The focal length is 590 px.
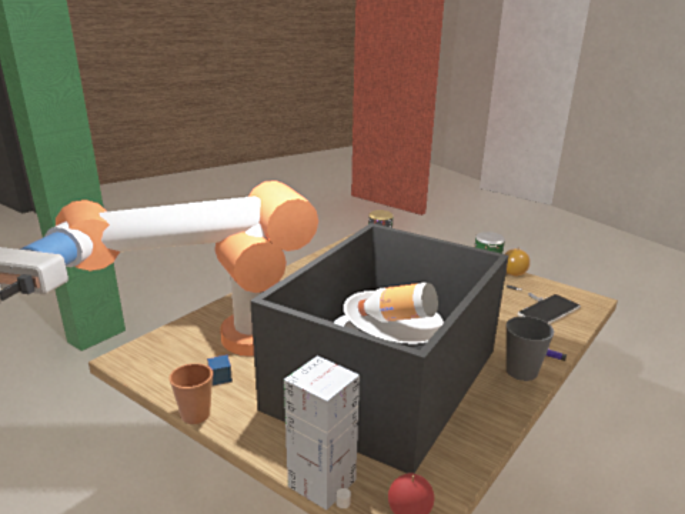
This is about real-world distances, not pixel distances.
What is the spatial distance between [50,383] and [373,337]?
5.494 feet

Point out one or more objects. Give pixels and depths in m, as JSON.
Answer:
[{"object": "box", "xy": [321, 430], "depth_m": 0.770}, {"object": "phone", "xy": [551, 309], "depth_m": 1.348}, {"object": "bottle", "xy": [401, 303], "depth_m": 0.976}, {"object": "cup", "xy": [193, 397], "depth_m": 0.959}]

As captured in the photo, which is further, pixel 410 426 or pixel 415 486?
pixel 410 426

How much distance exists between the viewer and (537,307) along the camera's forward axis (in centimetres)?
135.3

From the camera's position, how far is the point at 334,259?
111.5 centimetres

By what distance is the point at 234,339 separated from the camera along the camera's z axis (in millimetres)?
1167

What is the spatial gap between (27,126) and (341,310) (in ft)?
4.37

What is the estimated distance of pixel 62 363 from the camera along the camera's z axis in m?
2.20

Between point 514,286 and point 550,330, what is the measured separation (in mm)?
378

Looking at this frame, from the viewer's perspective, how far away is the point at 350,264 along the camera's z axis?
1.18m

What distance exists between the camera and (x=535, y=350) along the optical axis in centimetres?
106.6

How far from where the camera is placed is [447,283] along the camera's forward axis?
1184mm

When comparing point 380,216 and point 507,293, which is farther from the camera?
point 380,216

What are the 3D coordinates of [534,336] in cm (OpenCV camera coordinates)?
(37.9, 15.6, 113.5)

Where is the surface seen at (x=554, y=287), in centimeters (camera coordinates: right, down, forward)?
(54.0, 7.8, 146.5)

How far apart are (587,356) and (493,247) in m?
1.10

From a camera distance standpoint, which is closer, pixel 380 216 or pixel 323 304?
pixel 323 304

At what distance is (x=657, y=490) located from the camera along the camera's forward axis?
164.7 centimetres
